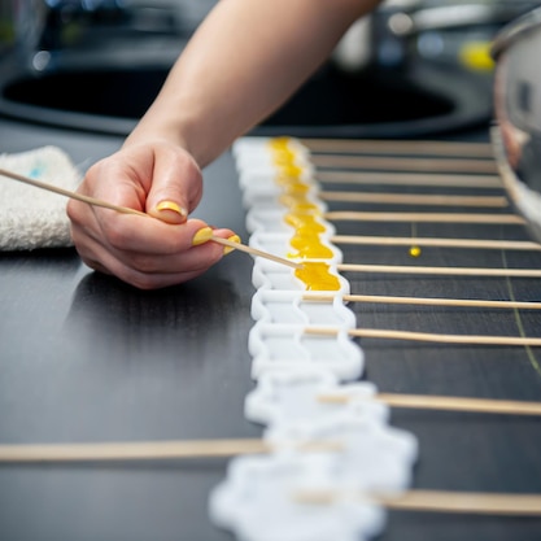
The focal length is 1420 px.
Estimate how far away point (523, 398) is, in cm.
64.6
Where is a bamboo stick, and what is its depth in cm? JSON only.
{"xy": [493, 337], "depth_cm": 69.9}
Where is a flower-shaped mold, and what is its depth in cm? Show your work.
Position in the image: (356, 450)
Edges: (270, 426), (411, 467)
Size in pixels = √((411 − 270)² + (467 − 426)²) = 147 px
True size ≈ 6.1 cm
Distance = focal length × true size / size in pixels = 1420 × 6.1 / 147 = 58.9 cm
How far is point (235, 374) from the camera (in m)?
0.66
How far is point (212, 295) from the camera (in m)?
0.75
